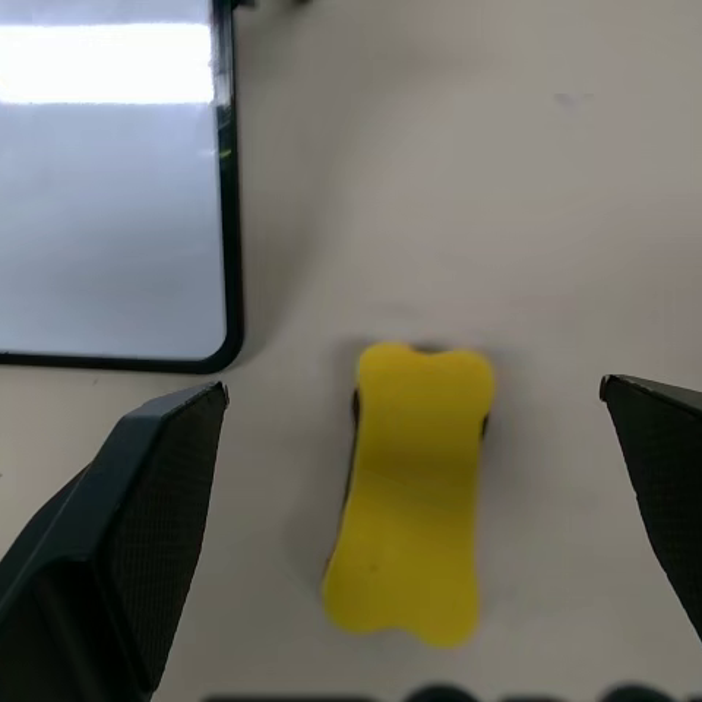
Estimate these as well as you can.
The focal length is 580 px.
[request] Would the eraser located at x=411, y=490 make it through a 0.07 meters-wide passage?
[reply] Yes.
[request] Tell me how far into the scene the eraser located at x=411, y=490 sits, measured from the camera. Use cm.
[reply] About 14.1 centimeters.
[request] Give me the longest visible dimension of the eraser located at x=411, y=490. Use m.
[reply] About 0.068 meters.
